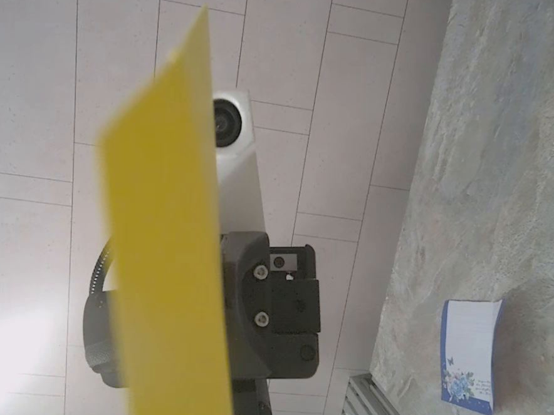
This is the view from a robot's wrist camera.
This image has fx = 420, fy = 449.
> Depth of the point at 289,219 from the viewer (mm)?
766 millimetres.
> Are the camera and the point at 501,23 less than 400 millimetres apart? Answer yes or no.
No.
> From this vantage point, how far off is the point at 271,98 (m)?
0.731 metres.
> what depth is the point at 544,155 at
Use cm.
48.4 centimetres.
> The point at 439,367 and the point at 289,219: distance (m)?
0.329 metres.
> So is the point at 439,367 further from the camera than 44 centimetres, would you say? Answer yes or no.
Yes.
